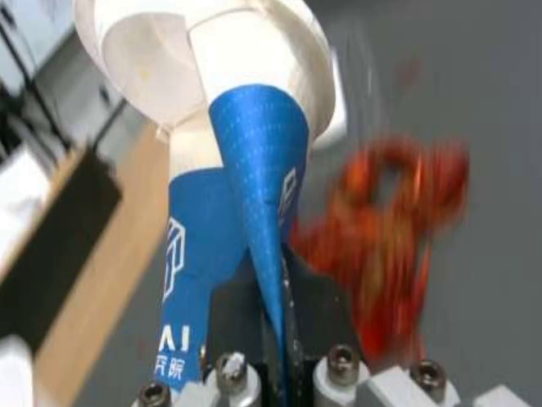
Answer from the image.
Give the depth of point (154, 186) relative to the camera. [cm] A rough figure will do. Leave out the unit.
52

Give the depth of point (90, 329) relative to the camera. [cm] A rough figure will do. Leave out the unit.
41

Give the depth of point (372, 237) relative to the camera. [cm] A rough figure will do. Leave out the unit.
25

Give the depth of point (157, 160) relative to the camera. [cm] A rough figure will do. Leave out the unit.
57

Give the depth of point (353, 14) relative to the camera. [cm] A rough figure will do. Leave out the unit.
49

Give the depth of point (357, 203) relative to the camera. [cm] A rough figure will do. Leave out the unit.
28

